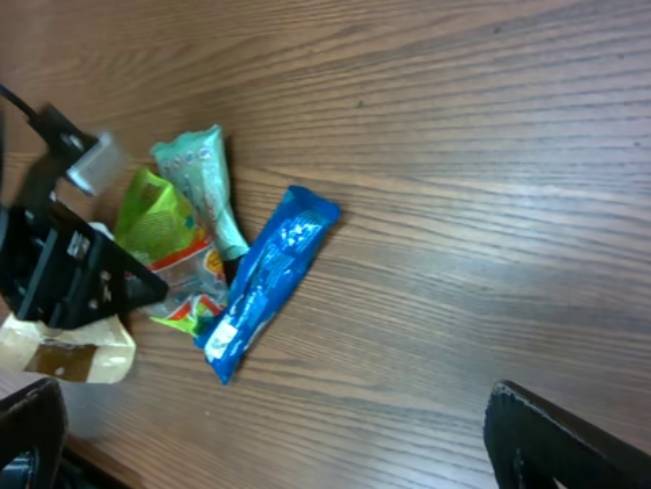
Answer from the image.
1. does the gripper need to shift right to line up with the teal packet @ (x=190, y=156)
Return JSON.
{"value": false}
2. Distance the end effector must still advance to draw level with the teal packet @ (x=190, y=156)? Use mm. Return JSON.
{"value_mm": 325}
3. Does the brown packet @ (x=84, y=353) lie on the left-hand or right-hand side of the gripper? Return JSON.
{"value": "left"}
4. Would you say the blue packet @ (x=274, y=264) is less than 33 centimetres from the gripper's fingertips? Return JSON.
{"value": true}
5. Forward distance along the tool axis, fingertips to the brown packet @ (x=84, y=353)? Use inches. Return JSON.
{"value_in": 12.2}
